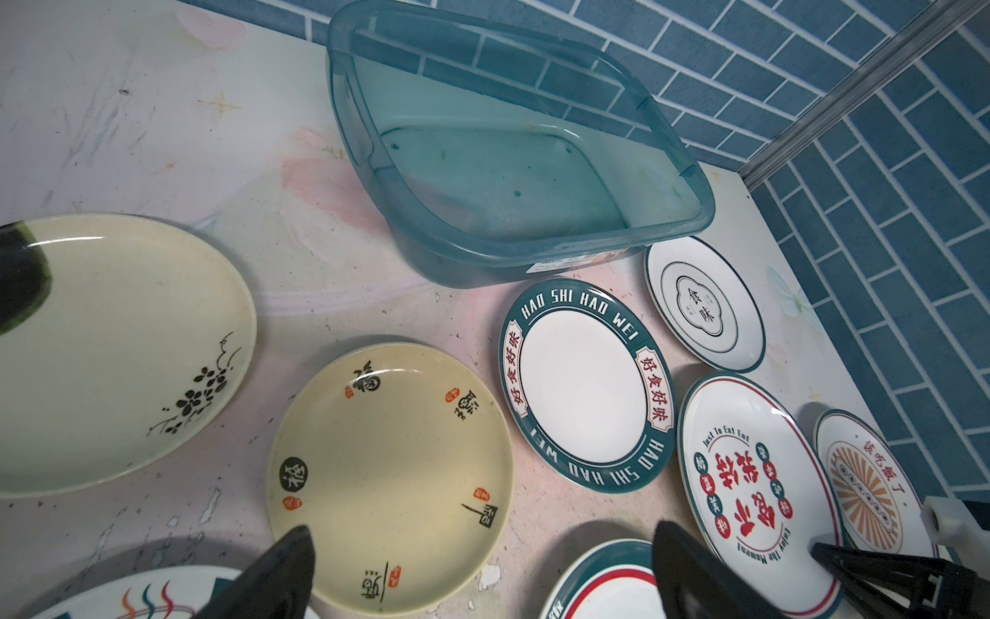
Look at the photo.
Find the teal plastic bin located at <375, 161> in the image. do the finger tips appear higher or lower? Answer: The finger tips are lower in the image.
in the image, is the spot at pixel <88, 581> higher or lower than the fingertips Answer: In the image, the spot at pixel <88, 581> appears lower than the fingertips.
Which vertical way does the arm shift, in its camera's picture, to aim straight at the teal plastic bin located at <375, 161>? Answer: Up, toward the teal plastic bin.
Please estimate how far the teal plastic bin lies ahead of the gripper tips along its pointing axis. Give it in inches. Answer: Close to 6.9 inches.
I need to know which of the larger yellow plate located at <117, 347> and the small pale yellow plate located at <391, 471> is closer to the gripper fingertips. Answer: It would be the small pale yellow plate.
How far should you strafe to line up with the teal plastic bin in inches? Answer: Just about 2.7 inches to the left.
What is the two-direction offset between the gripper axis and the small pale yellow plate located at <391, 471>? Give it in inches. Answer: You'd move 2.4 inches to the left and 3.6 inches down.
